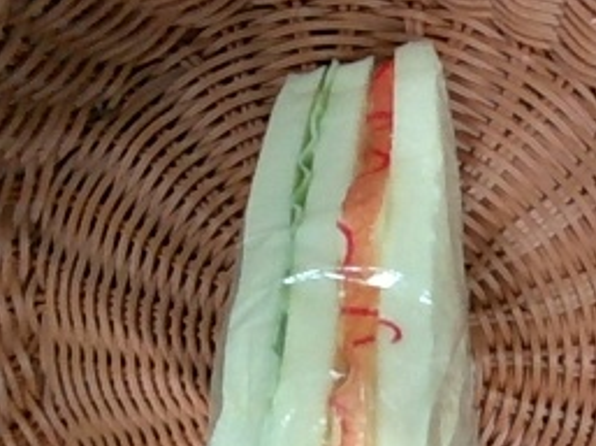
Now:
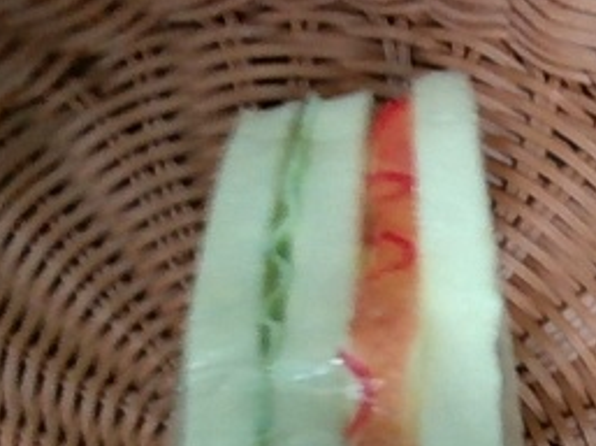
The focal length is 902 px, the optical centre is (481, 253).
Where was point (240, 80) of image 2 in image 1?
[302, 46]
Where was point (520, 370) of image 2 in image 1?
[501, 257]
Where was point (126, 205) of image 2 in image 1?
[220, 135]
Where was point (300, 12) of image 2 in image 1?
out of view
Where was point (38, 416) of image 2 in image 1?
[154, 290]
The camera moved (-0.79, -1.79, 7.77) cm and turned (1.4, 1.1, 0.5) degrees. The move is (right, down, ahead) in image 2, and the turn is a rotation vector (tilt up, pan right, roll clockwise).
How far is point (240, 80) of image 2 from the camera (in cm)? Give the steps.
Same point in image 1: (302, 46)
Lens distortion: small
Corrected for the turn = (302, 46) rotated by (-1.4, -1.1, -0.5) degrees = (283, 70)
Shift in x = 283 - 240 = 43 px
Pixels from centre = 283 - 481 = -198 px
Depth = (focal length × move right - pixels from centre × move ahead) / shift = (902 × (-0.79) - (-198) × 7.77) / 43 = (-712.58 - (-1538.46)) / 43 = 825.88 / 43 = 19.2 cm
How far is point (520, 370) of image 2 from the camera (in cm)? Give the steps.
Same point in image 1: (501, 257)
Lens distortion: small
Corrected for the turn = (501, 257) rotated by (-1.4, -1.1, -0.5) degrees = (484, 279)
Shift in y = 279 - 370 = -91 px
Pixels from centre = 279 - 253 = 26 px
Depth = (focal length × move down - pixels from centre × move ahead) / shift = (902 × (-1.79) - 26 × 7.77) / (-91) = (-1614.58 - 202.02) / (-91) = -1816.6 / (-91) = 20.0 cm
